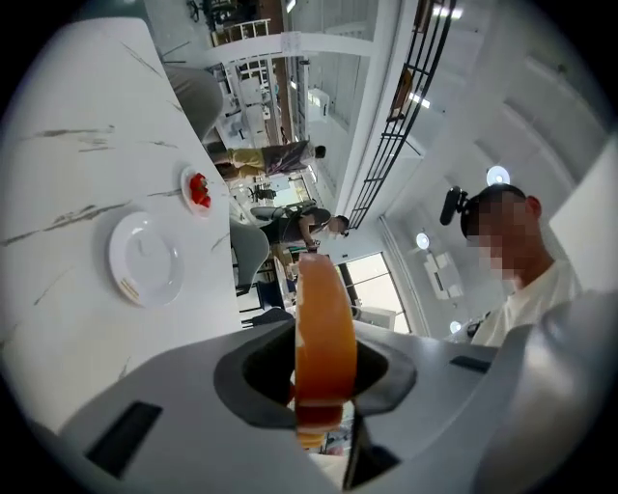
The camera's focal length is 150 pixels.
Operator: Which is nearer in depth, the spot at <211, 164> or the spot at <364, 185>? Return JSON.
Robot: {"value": "spot at <211, 164>"}
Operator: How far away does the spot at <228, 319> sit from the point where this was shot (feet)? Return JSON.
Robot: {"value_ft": 1.2}
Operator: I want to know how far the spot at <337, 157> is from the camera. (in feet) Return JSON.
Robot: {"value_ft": 9.7}
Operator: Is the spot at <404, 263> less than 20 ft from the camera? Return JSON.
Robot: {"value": true}
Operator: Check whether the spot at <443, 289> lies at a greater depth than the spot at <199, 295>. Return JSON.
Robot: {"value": true}
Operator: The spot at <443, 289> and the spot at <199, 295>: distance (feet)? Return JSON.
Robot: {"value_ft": 16.3}
